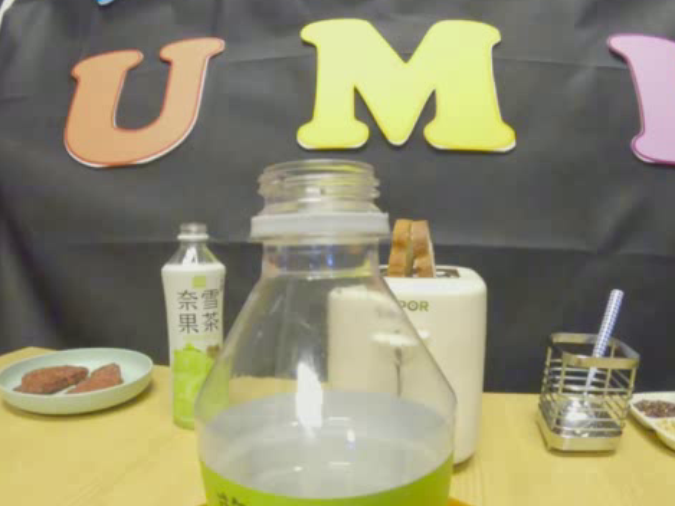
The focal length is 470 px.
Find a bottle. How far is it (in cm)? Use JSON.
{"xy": [324, 414], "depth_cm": 9.3}
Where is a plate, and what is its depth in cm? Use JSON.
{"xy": [62, 403], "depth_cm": 42.0}
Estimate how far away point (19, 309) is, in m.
0.73
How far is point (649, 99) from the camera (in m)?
0.51
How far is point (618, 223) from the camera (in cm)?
56.5
